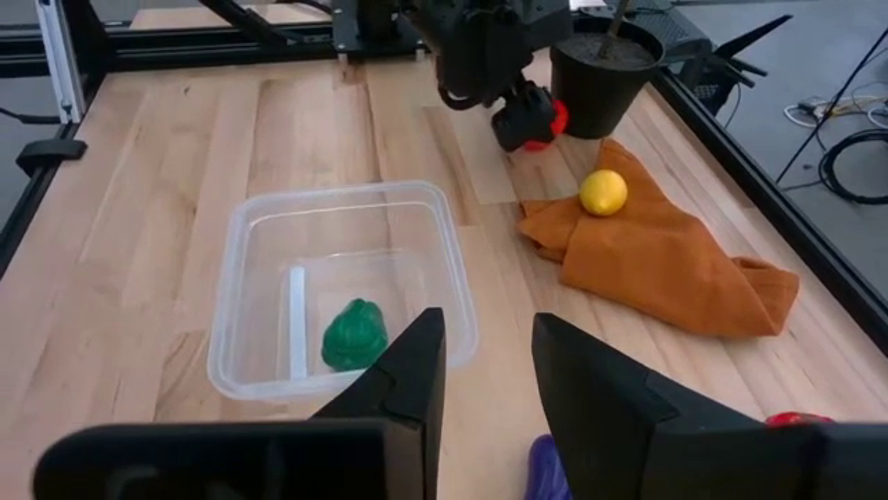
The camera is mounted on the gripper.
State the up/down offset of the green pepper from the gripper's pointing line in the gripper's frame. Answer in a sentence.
The green pepper is 0.106 m down.
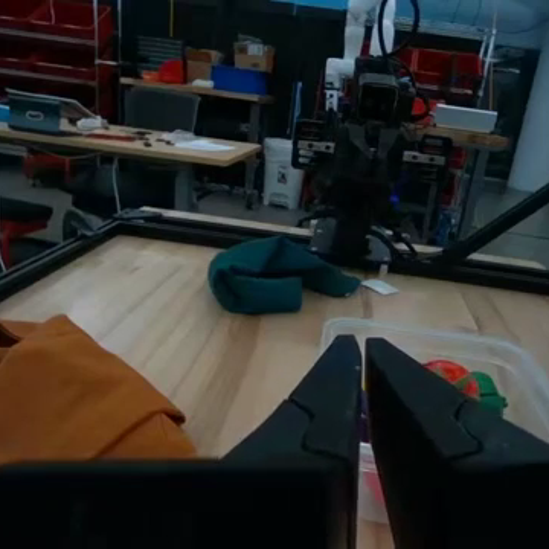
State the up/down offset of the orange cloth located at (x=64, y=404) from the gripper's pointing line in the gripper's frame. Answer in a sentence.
The orange cloth is 0.139 m down.
